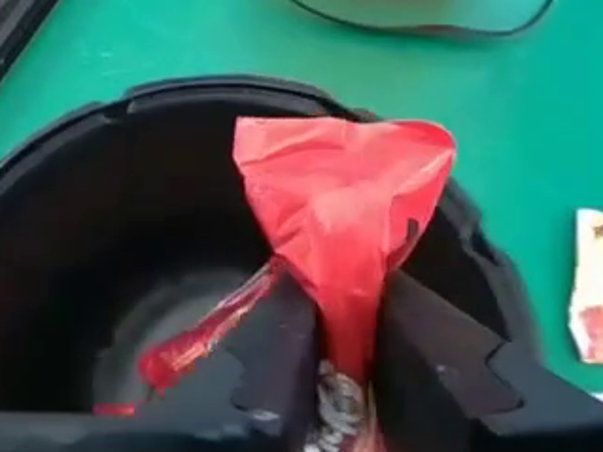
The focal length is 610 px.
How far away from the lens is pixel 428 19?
37.1 cm

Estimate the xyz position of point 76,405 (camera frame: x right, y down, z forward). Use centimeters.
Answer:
(-9.5, 7.6, 25.7)

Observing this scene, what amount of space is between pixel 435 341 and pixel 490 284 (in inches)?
4.45

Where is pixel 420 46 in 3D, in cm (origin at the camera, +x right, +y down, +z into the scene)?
(7.1, -10.7, 36.5)

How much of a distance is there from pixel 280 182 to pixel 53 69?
283 millimetres

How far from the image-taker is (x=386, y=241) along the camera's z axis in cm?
9.2

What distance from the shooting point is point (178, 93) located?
19.5cm

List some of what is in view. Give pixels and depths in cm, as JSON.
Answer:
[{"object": "red candy packet", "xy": [344, 193], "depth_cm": 9.3}, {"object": "wrapper", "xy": [341, 314], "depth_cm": 9.2}]

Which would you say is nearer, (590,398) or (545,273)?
(590,398)

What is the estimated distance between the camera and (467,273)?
0.191 m

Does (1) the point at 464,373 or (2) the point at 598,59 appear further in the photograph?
(2) the point at 598,59

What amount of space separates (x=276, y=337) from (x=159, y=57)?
298 millimetres

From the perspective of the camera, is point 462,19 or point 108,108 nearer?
point 108,108

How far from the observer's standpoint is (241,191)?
9.65 inches

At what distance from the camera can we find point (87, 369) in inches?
10.44

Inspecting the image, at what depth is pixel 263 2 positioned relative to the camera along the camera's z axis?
36.2 centimetres

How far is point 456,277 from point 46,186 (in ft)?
0.438

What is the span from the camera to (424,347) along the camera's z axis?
0.075 meters
